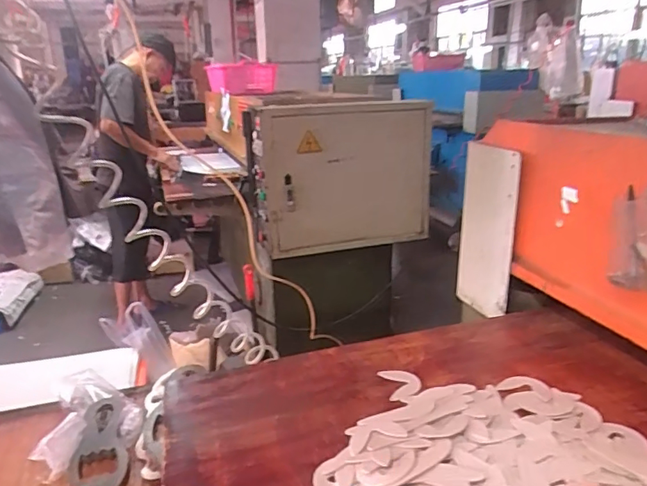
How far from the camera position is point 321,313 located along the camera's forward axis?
2.03m

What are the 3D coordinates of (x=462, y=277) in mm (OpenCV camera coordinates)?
(293, 73, 1077)

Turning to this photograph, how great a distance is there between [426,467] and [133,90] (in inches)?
99.09

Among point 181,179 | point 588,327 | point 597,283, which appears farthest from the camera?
point 181,179

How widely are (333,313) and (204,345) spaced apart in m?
0.65

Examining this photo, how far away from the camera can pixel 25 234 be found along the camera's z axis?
0.83 meters

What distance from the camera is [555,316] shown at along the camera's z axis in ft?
2.89

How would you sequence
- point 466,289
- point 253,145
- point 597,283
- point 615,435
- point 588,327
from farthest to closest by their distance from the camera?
point 253,145, point 466,289, point 588,327, point 597,283, point 615,435

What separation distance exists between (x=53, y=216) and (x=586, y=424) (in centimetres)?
86.7

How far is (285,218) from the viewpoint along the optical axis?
5.712 ft

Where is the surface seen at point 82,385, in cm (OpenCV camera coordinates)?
(-51.0, 30.0, 108.2)

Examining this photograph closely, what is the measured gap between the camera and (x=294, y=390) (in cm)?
75.4

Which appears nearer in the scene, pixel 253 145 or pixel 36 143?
pixel 36 143

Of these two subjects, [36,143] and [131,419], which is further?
[131,419]

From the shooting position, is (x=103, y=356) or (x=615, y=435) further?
(x=103, y=356)

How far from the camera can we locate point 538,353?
31.76 inches

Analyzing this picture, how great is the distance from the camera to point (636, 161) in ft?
2.31

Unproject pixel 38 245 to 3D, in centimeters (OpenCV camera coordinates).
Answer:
(-46.8, 0.4, 84.0)

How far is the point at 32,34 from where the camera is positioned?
0.71 metres

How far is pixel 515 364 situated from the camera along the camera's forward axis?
30.70 inches

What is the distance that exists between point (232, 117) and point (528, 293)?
6.490 ft

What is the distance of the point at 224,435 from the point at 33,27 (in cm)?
61.4

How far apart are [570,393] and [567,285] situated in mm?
184
